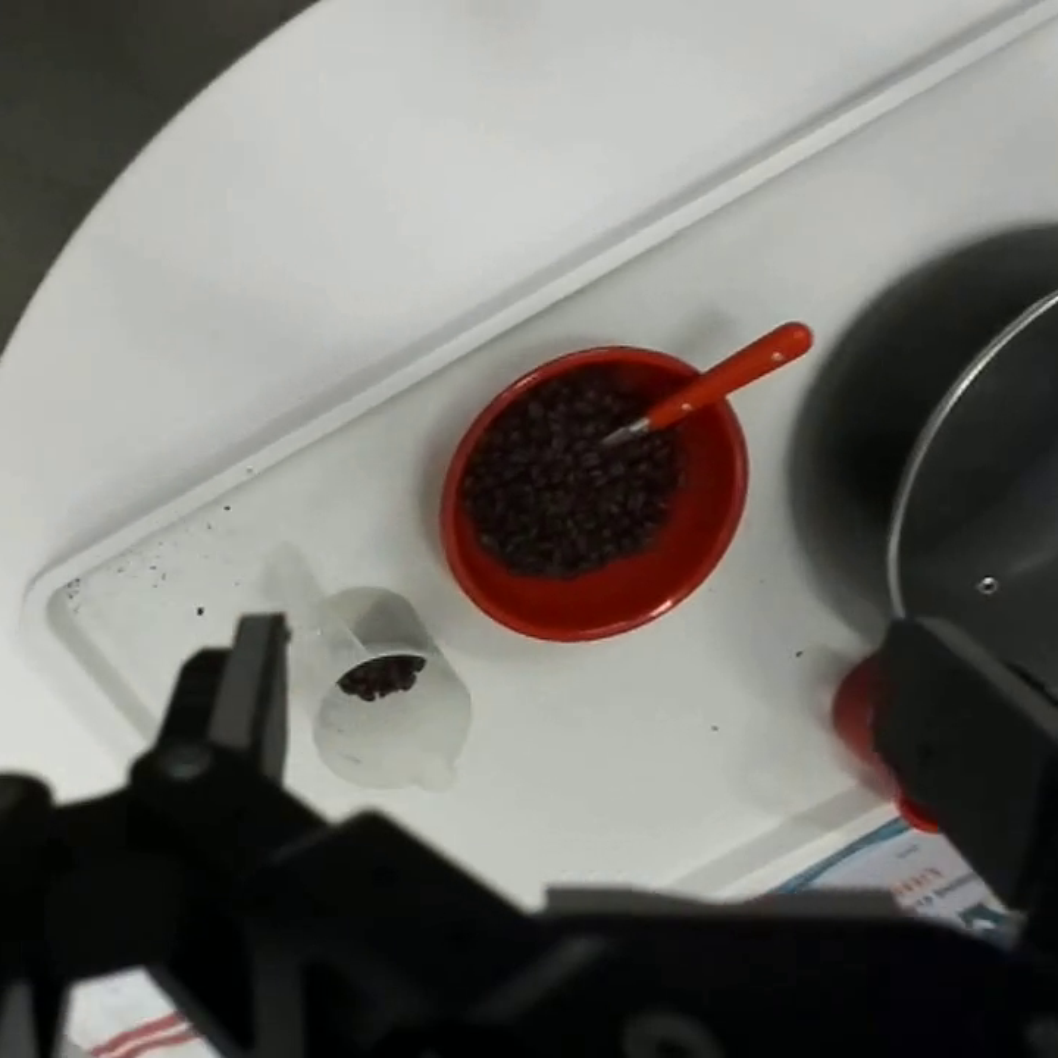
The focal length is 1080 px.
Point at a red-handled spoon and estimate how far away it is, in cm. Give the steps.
Location: (733, 373)
Edges: (607, 443), (810, 330)
Span in pixels = sqrt((810 - 607)**2 + (443 - 330)**2) = 232 px
Real span ~ 11.7 cm
Distance from the camera = focal length * real span / span in pixels = 1080 * 11.7 / 232 = 54.5 cm
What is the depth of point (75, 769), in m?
0.63
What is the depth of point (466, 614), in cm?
62.3
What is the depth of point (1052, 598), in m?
0.54
